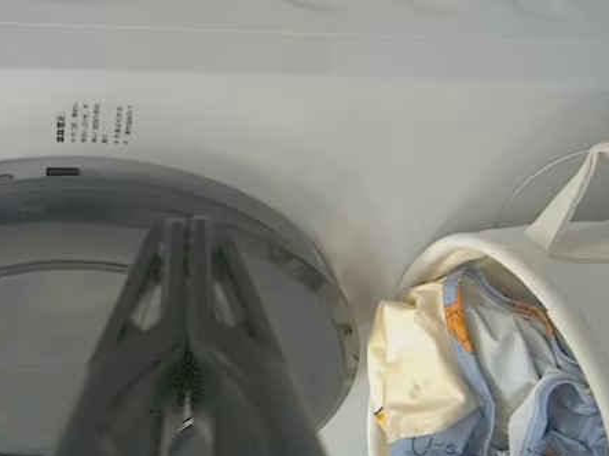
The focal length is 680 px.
Input: Find the real distance, not the image one, between the clothes near x=496, y=444 and the spot at pixel x=507, y=408. Measure in cm. Just the number.
Output: 2.9
Input: How far back from the lens is the clothes near x=496, y=444? Measure in cm. Just the number.
Output: 52.9
Input: ok so the washing machine near x=84, y=47 and the spot at pixel x=507, y=408, which one is further away from the camera in this shot
Output: spot at pixel x=507, y=408
Input: Which is farther from the spot the photo was taken from, the spot at pixel x=602, y=127 or the spot at pixel x=3, y=124?
Output: spot at pixel x=602, y=127
Input: For this image, determine the depth of the spot at pixel x=261, y=201. Measure in cm. Just the number.
Output: 47.7
